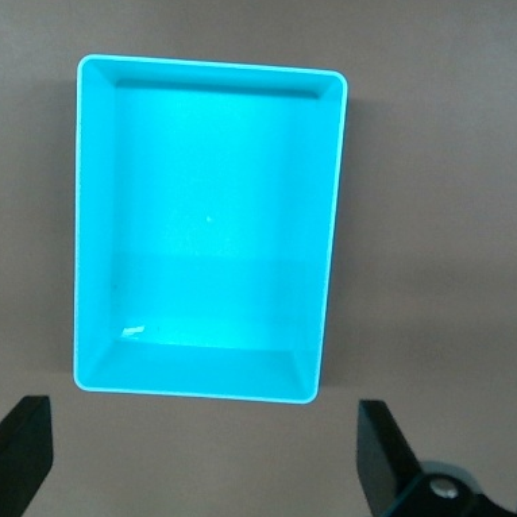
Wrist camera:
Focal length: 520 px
wrist camera: gripper needs up or down to point at the cyan bin at (211,68)?
Up.
The cyan bin at (211,68) — how far ahead of the fingertips along the approach axis? A rough figure will do. Write numbers in words.
Thirty-two centimetres.
